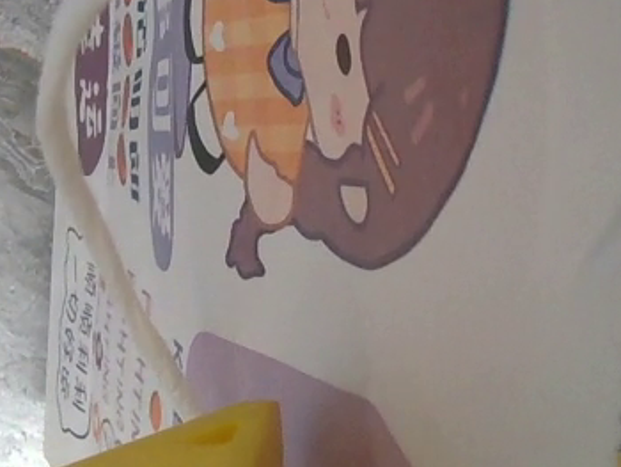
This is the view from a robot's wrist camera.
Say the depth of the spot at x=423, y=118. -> Somewhere near 7.1 cm.
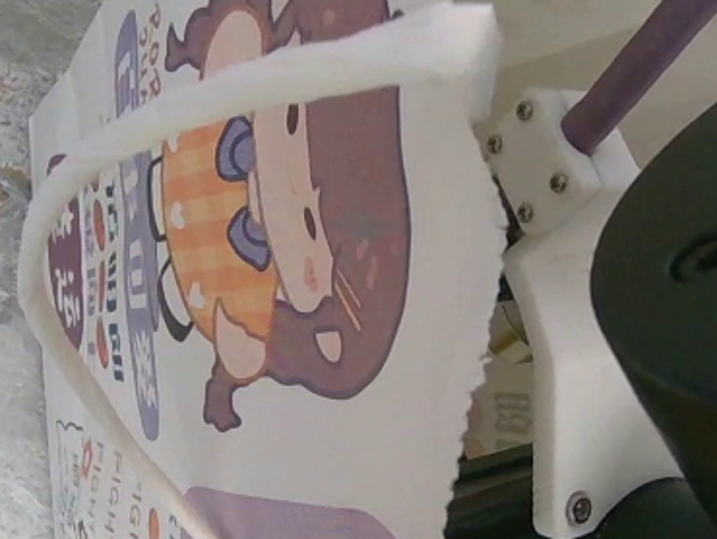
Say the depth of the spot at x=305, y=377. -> Somewhere near 11.3 cm.
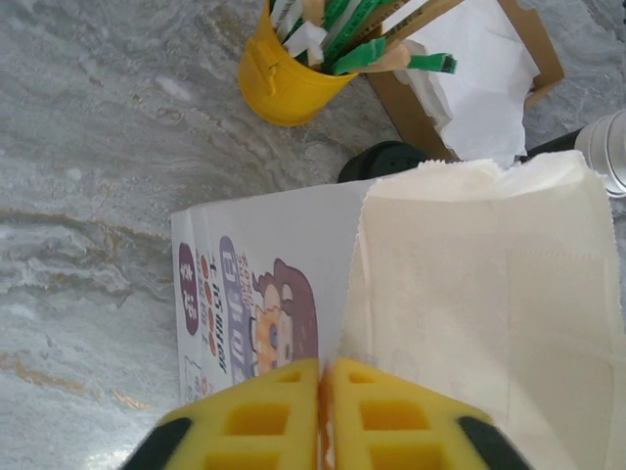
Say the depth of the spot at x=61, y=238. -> Somewhere near 31.0 cm.
